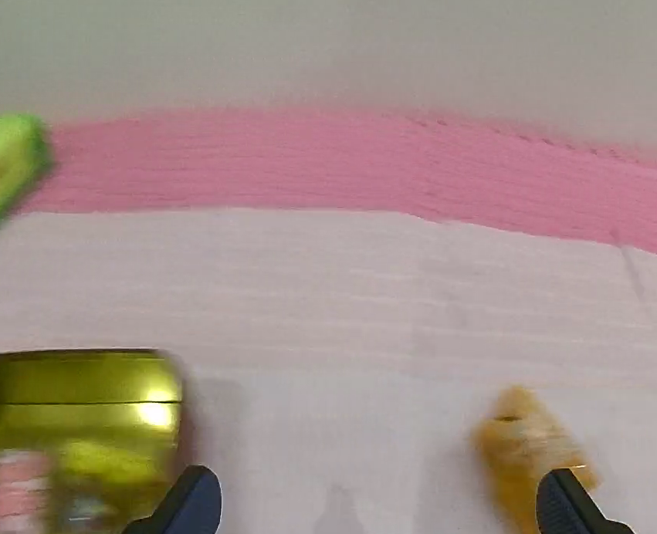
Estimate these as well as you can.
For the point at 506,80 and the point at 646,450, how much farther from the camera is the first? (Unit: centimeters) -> 18.8 cm.
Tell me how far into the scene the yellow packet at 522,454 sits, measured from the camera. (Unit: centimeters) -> 18.1 cm.
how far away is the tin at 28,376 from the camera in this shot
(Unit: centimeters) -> 20.4 cm.
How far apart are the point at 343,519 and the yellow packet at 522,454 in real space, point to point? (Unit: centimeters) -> 8.5 cm.
